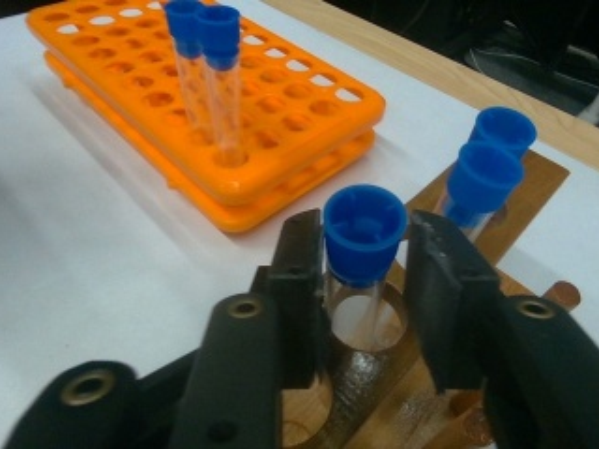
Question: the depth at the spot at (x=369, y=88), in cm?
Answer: 24.8 cm

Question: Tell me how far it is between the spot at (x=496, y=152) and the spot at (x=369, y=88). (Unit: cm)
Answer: 16.3 cm

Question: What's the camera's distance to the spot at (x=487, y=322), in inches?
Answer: 2.7 in

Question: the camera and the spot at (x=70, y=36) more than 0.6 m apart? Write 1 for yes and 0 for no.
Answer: 0

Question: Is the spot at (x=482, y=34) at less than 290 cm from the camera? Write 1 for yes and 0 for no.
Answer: 1

